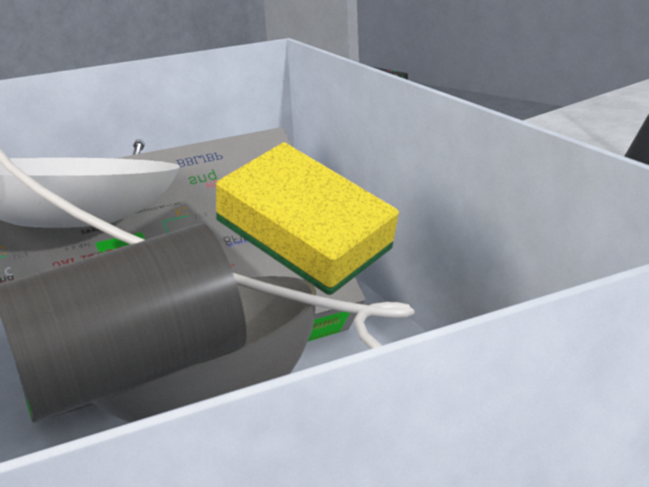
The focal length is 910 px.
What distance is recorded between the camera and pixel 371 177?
2.717 feet

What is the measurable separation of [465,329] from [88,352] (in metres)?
0.175

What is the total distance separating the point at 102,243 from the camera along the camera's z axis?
733mm

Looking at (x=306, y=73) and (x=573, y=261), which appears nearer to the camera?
(x=573, y=261)

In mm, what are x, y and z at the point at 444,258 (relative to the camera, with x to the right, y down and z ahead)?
(99, 12, 744)

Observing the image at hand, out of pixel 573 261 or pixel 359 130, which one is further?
pixel 359 130

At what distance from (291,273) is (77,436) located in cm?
21.3

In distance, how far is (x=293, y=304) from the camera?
0.581m

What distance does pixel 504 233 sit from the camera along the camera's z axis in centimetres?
66.0

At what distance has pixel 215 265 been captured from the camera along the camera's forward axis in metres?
0.443

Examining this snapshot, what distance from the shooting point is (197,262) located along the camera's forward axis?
44.1cm

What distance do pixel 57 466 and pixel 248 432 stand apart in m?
0.068

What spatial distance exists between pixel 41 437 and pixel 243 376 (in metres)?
0.270

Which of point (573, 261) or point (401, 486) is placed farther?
point (573, 261)

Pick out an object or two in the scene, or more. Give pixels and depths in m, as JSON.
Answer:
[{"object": "mug", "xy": [122, 318], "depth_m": 0.424}, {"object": "bowl", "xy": [82, 190], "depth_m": 0.608}, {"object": "sponge", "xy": [306, 217], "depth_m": 0.568}]

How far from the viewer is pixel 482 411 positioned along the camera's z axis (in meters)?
0.381

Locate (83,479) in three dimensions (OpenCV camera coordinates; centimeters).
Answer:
(-8.1, 7.9, 30.5)

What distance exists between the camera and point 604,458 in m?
0.430
